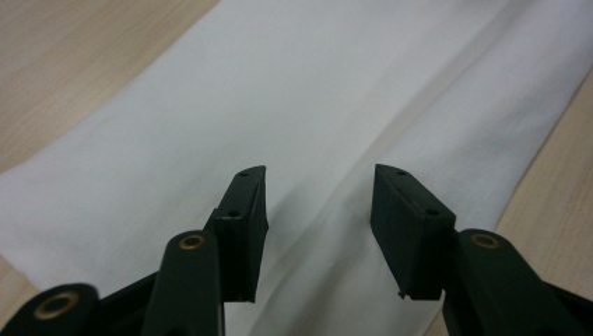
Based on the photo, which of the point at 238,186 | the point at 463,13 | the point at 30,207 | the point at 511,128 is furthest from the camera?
the point at 463,13

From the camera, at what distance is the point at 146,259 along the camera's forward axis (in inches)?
4.24

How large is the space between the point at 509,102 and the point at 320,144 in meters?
0.07

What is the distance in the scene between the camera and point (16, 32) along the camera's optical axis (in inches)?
8.56

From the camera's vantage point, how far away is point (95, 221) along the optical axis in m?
0.12

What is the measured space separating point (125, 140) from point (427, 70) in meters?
0.15

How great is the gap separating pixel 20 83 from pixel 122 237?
15.4cm

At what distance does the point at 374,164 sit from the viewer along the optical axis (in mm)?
115

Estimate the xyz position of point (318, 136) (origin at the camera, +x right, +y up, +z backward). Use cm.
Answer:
(1.0, 1.5, -13.9)

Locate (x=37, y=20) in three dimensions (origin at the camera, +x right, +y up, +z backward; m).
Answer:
(-0.190, 0.108, -0.221)

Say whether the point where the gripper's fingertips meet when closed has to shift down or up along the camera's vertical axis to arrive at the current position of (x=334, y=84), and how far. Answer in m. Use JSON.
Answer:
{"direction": "up", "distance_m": 0.049}

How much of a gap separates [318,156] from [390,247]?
0.06 meters

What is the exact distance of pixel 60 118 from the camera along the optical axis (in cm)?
17.2

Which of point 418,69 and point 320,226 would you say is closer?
point 320,226

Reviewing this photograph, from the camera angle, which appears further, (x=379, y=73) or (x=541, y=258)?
(x=379, y=73)

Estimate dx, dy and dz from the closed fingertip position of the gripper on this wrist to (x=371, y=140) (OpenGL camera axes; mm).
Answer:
(21, 19, -9)

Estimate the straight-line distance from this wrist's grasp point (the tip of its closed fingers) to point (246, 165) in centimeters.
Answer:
4.0

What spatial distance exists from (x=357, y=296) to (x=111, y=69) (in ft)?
0.62

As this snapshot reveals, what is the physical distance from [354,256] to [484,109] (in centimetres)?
7.7

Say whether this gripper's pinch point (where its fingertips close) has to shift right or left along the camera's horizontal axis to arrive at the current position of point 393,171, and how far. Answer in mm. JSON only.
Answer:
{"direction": "right", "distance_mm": 21}

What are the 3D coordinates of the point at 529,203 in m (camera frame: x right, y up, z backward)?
(0.088, -0.013, -0.114)

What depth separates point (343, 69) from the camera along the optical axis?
0.15m

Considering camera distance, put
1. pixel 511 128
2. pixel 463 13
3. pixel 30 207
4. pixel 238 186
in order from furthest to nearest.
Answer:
pixel 463 13, pixel 30 207, pixel 511 128, pixel 238 186

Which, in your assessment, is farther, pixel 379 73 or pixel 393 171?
pixel 379 73

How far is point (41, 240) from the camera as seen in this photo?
0.12 m

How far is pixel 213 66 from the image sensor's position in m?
0.17

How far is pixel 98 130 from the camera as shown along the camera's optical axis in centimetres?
16.3
